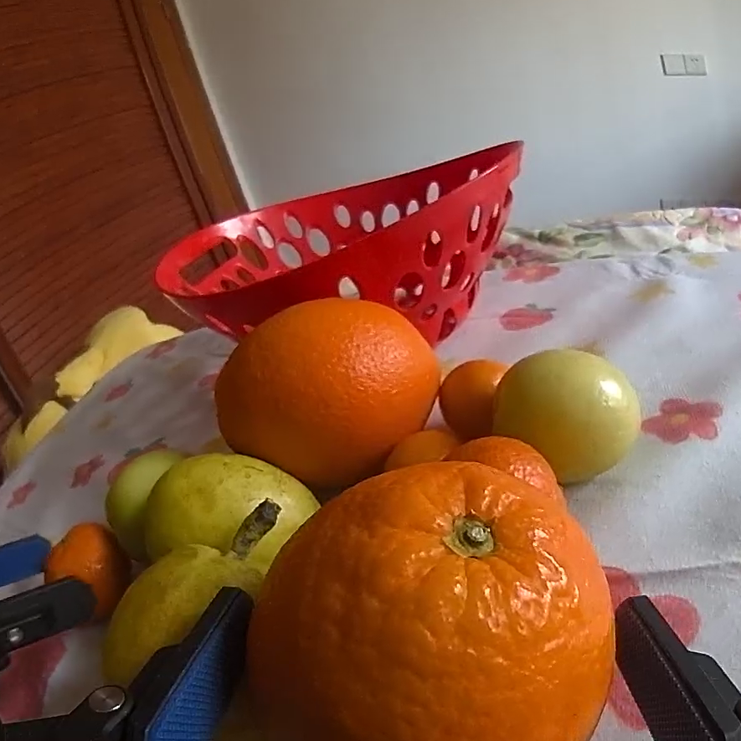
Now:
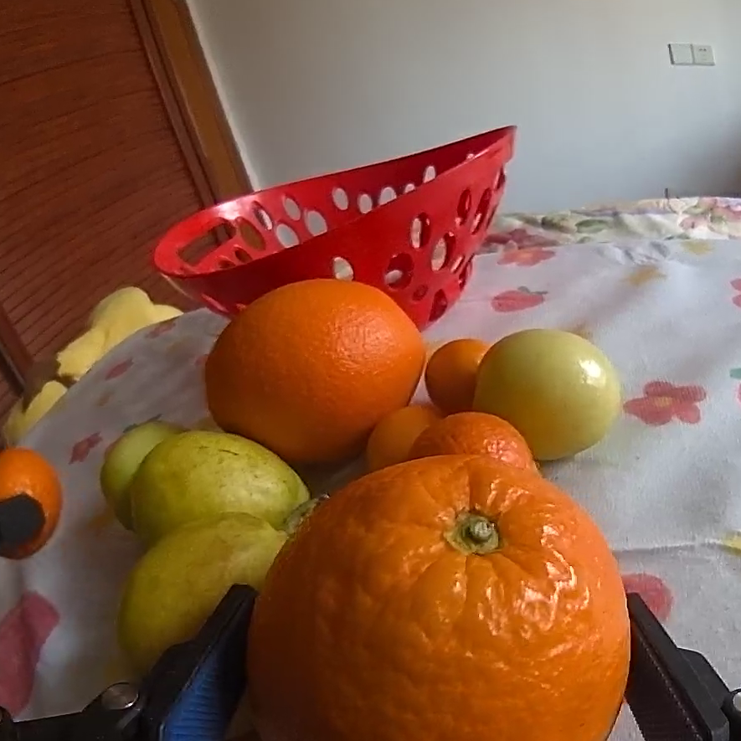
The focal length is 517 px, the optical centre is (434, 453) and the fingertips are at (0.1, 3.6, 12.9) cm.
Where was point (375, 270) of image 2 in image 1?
[383, 289]
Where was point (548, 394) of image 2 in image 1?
[570, 417]
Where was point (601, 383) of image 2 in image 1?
[622, 403]
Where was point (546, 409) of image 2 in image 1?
[568, 432]
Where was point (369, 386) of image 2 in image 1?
[387, 405]
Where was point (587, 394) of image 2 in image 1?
[608, 416]
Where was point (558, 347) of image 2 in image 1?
[578, 369]
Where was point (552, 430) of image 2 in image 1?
[574, 453]
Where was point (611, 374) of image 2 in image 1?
[631, 394]
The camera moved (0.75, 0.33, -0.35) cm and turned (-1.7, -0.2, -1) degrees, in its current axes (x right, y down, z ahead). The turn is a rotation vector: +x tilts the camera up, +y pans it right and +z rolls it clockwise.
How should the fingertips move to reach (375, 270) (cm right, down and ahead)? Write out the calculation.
Same point in image 1: (383, 289)
Lens distortion: too large to triangulate
Depth by eye: about 23.4 cm
Right of the camera: about -2.8 cm
Down from the camera: about -8.8 cm
From the fingertips = (right, down, depth) - fingertips = (-2.8, -8.8, 23.4) - (0.1, 3.6, 12.9) = (-2.9, -12.4, 10.5) cm
Between the fingers? no
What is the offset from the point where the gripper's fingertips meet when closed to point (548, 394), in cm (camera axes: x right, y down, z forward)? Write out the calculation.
Same point in image 1: (570, 417)
Lens distortion: small
Without the rotation = (570, 417) rotated by (1.7, 0.2, 1) degrees = (573, 404)
Shift in x = 573 - 548 = 25 px
Pixels from centre = 573 - 434 = 139 px
Depth = (focal length * move right - pixels from centre * move ahead) / shift = (517 * 0.75 - 139 * (-0.35)) / 25 = (387.75 - (-48.65)) / 25 = 436.4 / 25 = 17.5 cm
Right of the camera = (x - centre x) * depth / focal length = (548 - 434) * 17.5 / 517 = 3.9 cm
Down from the camera = (y - centre y) * depth / focal length = (394 - 453) * 17.5 / 517 = -2.0 cm
From the fingertips = (right, down, depth) - fingertips = (3.9, -2.0, 17.5) - (0.1, 3.6, 12.9) = (3.8, -5.6, 4.6) cm
Between the fingers? no
